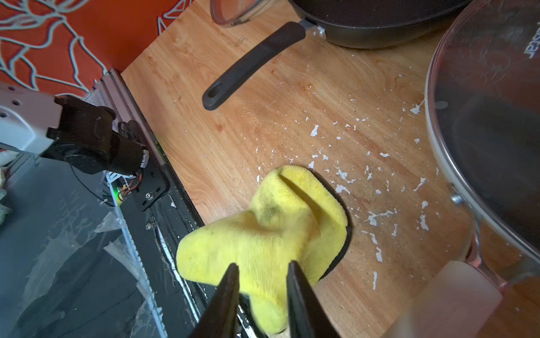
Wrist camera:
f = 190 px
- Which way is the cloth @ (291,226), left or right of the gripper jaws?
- right
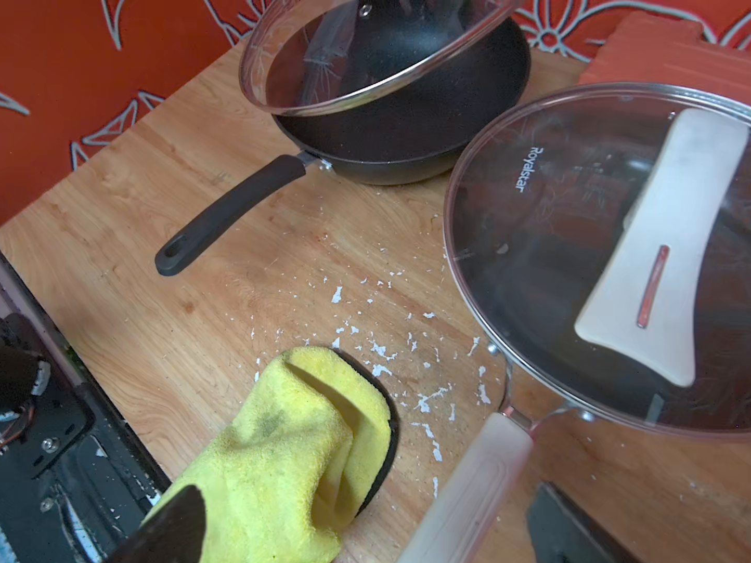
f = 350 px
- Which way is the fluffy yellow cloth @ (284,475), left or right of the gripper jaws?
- left
